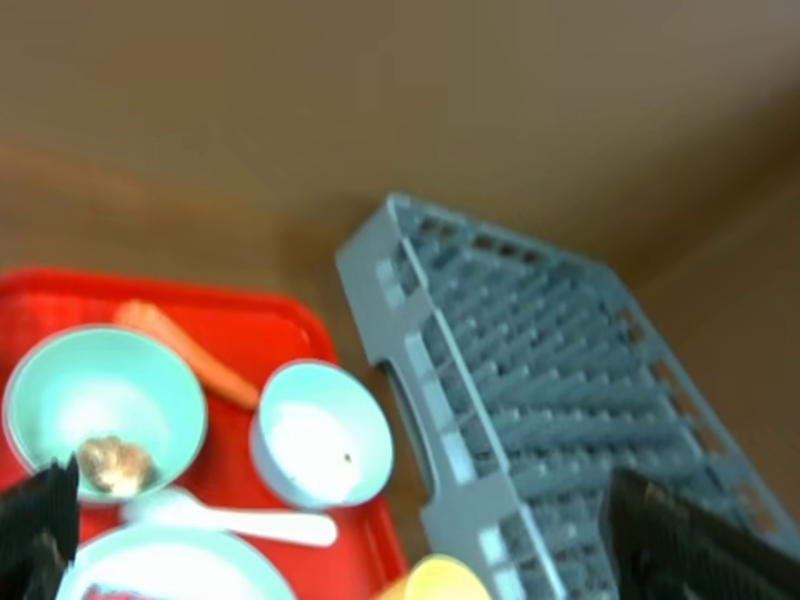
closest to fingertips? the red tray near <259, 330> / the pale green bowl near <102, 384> the pale green bowl
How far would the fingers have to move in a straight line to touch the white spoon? about 30.3 centimeters
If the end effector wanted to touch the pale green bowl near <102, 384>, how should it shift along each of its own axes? left by 17.2 centimeters, down by 15.1 centimeters, forward by 24.9 centimeters
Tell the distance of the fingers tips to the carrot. about 34.8 centimeters
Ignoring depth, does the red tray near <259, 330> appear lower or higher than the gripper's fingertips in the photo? higher
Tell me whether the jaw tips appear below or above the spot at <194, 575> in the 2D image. above
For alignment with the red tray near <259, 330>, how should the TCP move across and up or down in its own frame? left by 7.9 centimeters, down by 17.7 centimeters
